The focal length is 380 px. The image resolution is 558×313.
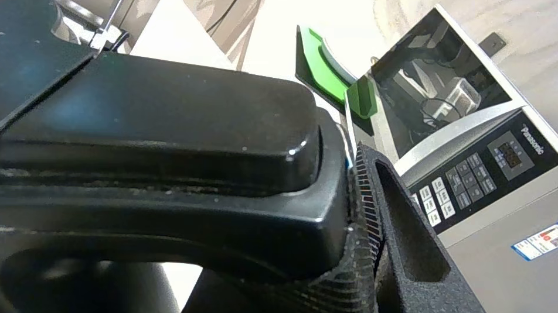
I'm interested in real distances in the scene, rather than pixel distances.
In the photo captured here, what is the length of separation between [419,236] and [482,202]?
0.387 meters

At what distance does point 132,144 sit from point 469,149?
481 millimetres

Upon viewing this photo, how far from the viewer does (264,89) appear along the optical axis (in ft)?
0.229

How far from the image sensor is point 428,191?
0.481m

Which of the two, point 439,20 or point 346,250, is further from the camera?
point 439,20

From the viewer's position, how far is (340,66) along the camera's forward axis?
875 millimetres

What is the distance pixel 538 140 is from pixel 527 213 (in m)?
0.079

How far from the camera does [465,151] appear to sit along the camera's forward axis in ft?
1.514

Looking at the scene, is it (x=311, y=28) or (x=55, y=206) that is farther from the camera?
(x=311, y=28)

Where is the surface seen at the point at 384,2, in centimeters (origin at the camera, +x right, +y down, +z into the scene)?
(39.4, -57.6, 142.0)

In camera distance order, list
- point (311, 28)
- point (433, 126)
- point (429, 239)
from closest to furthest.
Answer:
point (429, 239)
point (433, 126)
point (311, 28)

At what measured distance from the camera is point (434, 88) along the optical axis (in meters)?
0.575

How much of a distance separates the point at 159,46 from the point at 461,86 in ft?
1.323

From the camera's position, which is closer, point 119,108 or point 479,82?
point 119,108

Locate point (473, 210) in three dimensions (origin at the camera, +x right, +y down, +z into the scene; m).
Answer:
(0.219, 0.061, 0.413)

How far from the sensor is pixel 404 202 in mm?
85

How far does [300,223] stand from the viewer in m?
0.052

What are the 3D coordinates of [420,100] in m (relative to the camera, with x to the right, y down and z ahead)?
(0.224, -0.088, 0.592)

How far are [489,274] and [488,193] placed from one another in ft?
0.444

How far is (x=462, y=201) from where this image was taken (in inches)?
16.93

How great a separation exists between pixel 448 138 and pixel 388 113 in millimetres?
193

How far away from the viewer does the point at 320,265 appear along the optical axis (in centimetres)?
5.5

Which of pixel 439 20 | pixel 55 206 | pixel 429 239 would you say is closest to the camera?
pixel 55 206
